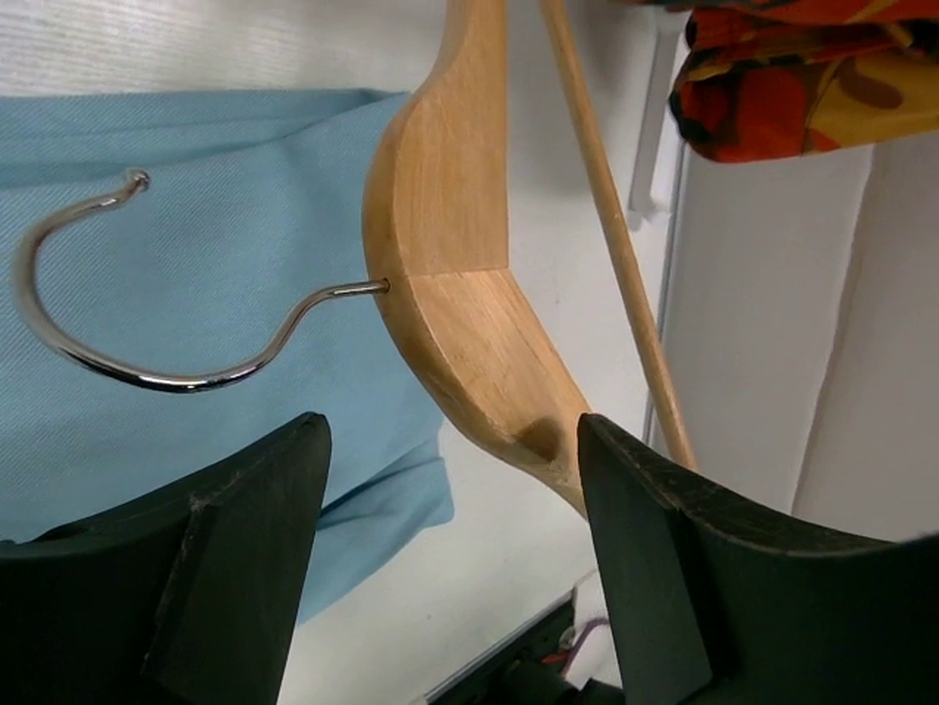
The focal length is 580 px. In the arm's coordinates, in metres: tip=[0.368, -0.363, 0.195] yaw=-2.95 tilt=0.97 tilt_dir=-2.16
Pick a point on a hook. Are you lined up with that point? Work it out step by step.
Hook: at (34, 312)
Where the gripper would land if it went straight down: (451, 423)
Offset right in the image ≈ -0.061 m
Offset up in the image ≈ 0.019 m
Image right, in the arm's axes = (cos(yaw), sin(yaw)) = (cos(-2.95), sin(-2.95)) = (-0.982, -0.190)
Image up, in the arm's axes = (-sin(yaw), cos(yaw)) = (0.190, -0.982)
Move = offset right · image right + offset up · image up = -0.061 · (-0.982, -0.190) + 0.019 · (0.190, -0.982) = (0.064, -0.007) m
Goal = tip + move = (0.368, -0.363) + (0.064, -0.007) = (0.432, -0.370) m
Length of the move = √(0.064² + (-0.007)²) = 0.064 m
Lined up (within 0.02 m)? 0.064 ≥ 0.02, so no
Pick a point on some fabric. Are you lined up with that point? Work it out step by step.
Fabric: at (181, 279)
Where the gripper would land if it went straight down: (451, 423)
Offset right in the image ≈ -0.006 m
Offset up in the image ≈ 0.026 m
Image right, in the arm's axes = (cos(yaw), sin(yaw)) = (cos(-2.95), sin(-2.95)) = (-0.982, -0.190)
Image up, in the arm's axes = (-sin(yaw), cos(yaw)) = (0.190, -0.982)
Move = offset right · image right + offset up · image up = -0.006 · (-0.982, -0.190) + 0.026 · (0.190, -0.982) = (0.011, -0.024) m
Goal = tip + move = (0.368, -0.363) + (0.011, -0.024) = (0.379, -0.387) m
Length of the move = √(0.011² + (-0.024)²) = 0.026 m
Lined up (within 0.02 m)? 0.026 ≥ 0.02, so no
